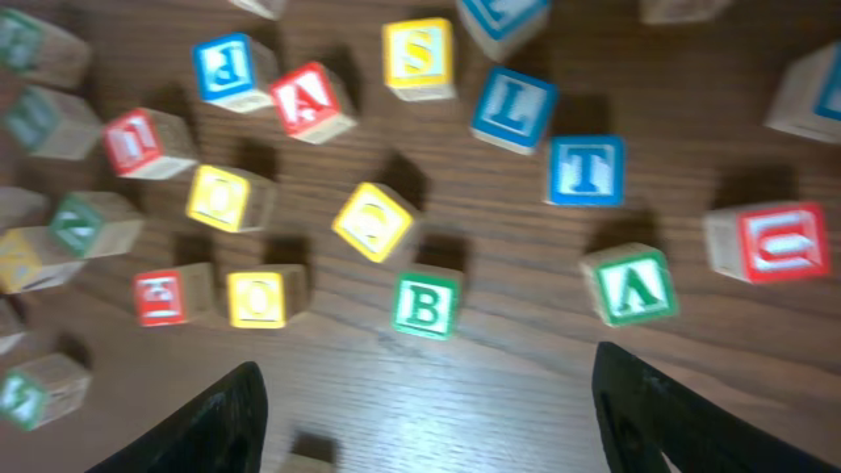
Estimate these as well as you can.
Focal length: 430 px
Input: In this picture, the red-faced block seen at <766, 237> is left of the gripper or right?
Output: right
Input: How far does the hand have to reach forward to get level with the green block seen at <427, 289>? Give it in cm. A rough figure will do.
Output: about 10 centimetres
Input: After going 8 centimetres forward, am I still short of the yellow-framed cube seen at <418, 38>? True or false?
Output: true
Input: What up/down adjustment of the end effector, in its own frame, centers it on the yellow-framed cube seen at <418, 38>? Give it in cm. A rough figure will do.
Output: up by 7 centimetres
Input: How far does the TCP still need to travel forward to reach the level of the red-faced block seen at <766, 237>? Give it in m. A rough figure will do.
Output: about 0.09 metres
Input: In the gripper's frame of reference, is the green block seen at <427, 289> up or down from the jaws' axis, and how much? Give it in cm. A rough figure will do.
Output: down by 4 centimetres
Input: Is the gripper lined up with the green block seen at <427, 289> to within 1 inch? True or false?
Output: false
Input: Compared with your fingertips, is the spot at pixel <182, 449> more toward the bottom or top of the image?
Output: bottom
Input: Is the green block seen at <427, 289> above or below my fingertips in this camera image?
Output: above
